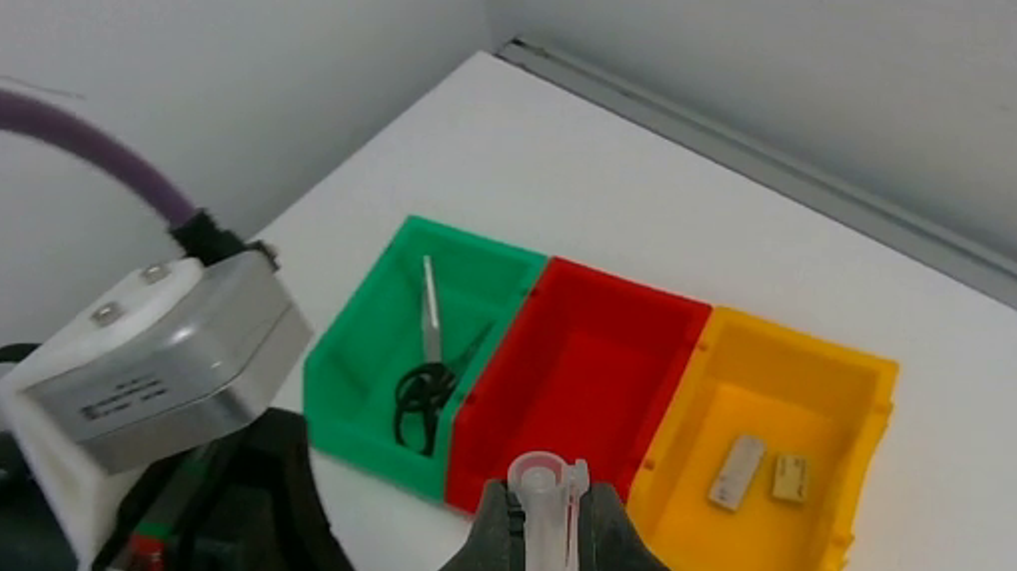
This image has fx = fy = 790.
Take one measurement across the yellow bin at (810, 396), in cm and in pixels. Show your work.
Actual span ≈ 11.9 cm
Opposite edges: (652, 442), (855, 508)
Apparent span = sqrt((855 - 652)^2 + (508 - 442)^2) = 213 px
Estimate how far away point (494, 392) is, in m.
0.51
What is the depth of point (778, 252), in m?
0.62
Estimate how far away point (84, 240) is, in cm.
69.2
